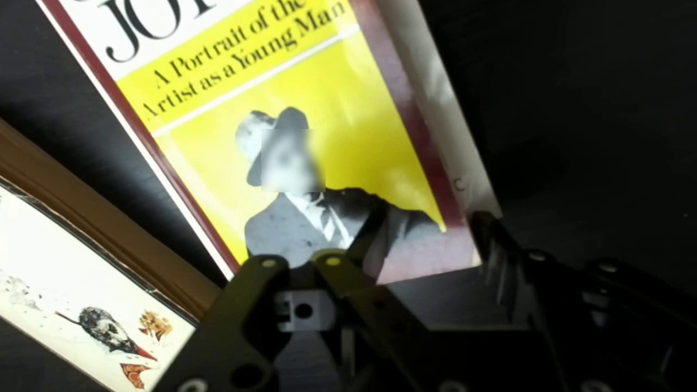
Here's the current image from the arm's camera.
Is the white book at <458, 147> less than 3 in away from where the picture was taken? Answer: No
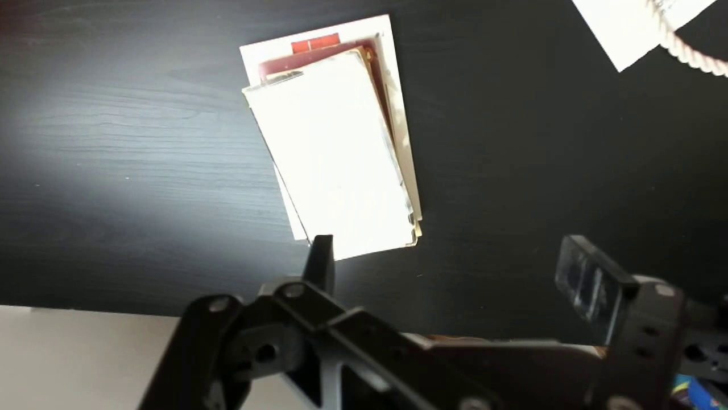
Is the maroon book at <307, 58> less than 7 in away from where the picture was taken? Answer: No
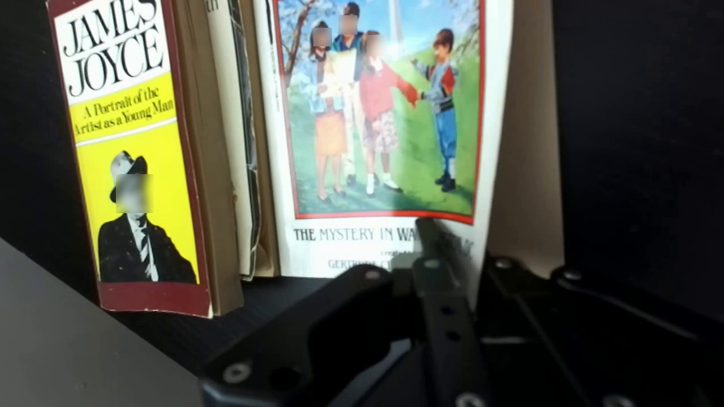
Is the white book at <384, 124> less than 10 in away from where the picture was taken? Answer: Yes
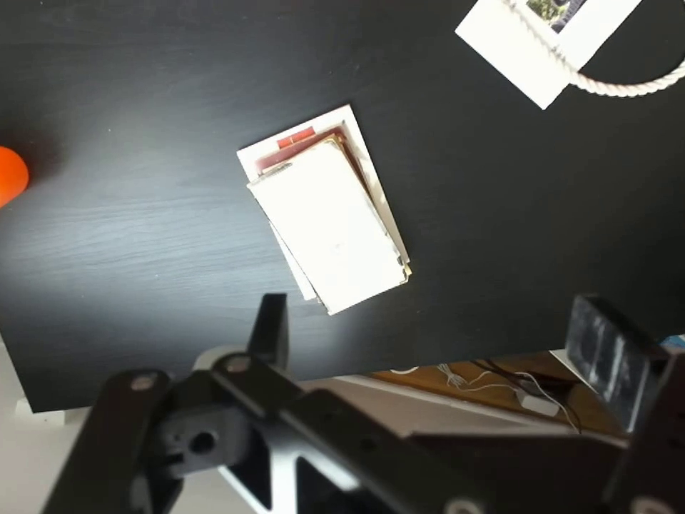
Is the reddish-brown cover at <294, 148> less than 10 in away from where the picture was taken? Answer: No
